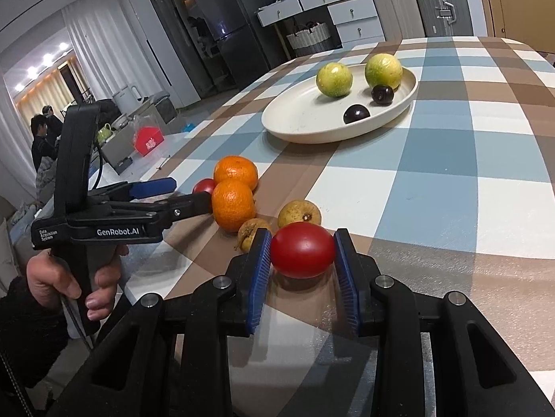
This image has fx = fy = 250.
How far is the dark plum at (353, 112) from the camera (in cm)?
25.0
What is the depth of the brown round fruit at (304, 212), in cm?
15.9
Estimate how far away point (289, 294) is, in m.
0.136
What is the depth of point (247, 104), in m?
0.476
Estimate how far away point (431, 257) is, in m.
0.121
